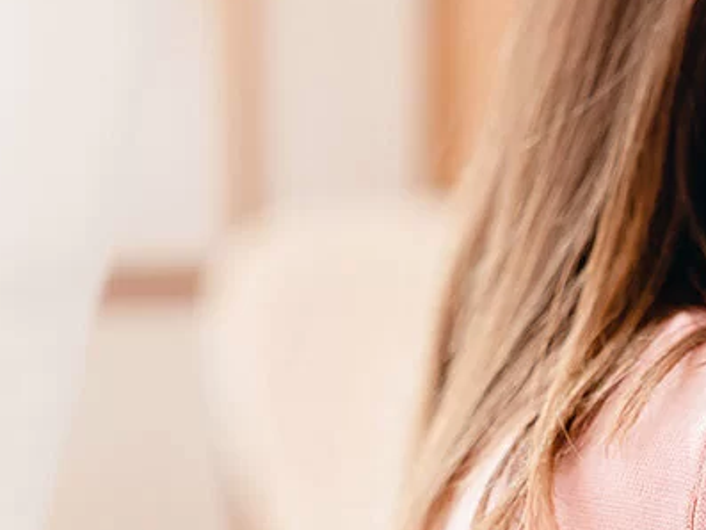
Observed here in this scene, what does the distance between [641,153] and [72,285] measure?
0.71 feet

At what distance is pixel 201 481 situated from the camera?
2.89 metres

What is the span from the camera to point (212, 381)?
8.01 ft

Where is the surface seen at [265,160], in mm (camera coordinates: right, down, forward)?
(-109, -133, 2749)

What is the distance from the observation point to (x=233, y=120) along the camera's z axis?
2.68m

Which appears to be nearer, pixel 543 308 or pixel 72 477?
pixel 543 308

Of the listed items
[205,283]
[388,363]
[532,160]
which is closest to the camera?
[532,160]

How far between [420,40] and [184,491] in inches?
26.9

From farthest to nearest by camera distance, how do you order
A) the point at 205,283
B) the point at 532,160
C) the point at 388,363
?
the point at 205,283, the point at 388,363, the point at 532,160

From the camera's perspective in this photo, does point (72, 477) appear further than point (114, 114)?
Yes

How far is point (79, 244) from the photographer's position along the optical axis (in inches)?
31.9

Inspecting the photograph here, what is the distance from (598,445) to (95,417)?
2.19m

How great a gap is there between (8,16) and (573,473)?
263 mm

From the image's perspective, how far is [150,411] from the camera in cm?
285

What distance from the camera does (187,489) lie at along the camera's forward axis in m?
2.88

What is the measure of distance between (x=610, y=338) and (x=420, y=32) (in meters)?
1.97

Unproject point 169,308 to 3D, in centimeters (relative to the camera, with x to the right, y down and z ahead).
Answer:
(-24, 6, 285)

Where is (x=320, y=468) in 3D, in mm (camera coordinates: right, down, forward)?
(-31, 211, 2232)

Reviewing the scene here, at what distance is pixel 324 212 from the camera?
2.38m

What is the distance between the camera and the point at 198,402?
2.87m

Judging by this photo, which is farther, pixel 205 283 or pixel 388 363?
pixel 205 283

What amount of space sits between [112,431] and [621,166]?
2.10 m

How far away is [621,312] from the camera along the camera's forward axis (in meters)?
0.78
